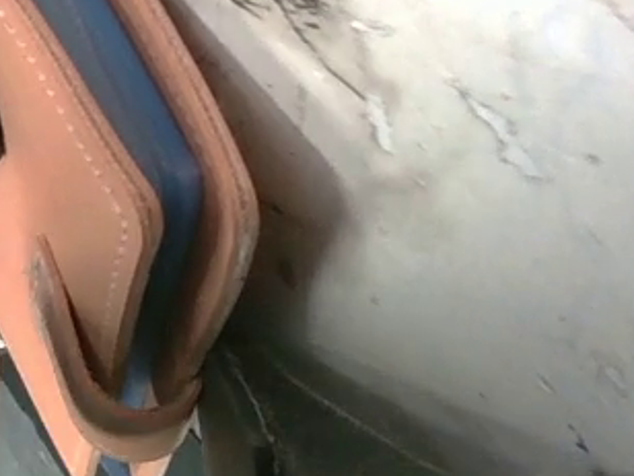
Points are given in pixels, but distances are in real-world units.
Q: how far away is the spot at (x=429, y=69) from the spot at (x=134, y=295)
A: Around 49 mm
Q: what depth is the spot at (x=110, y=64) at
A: Around 114 mm
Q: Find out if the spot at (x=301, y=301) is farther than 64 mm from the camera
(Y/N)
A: Y
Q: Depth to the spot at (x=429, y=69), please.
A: Around 87 mm
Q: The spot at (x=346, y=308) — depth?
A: Around 117 mm
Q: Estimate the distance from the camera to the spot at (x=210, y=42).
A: Around 113 mm
